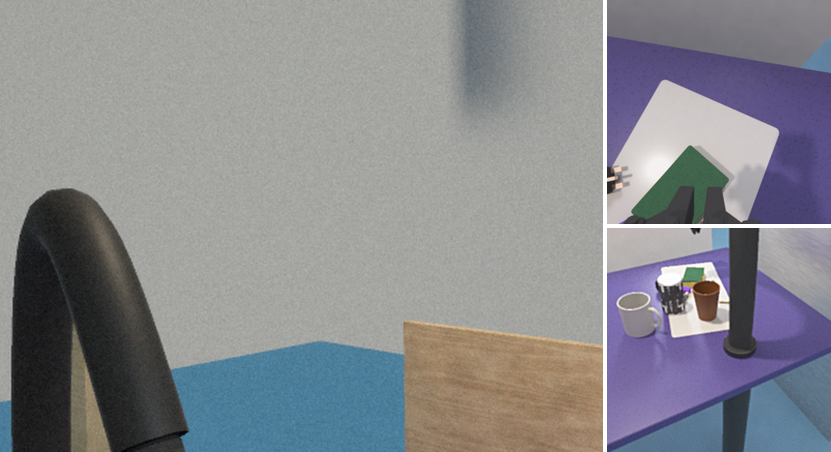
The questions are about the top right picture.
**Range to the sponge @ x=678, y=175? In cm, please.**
23.2 centimetres

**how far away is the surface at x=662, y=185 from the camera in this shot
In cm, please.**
22.9 centimetres

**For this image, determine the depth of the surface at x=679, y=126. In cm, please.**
28.2 centimetres

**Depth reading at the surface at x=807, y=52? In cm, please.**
55.2 centimetres

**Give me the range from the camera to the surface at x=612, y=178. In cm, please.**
22.8 centimetres

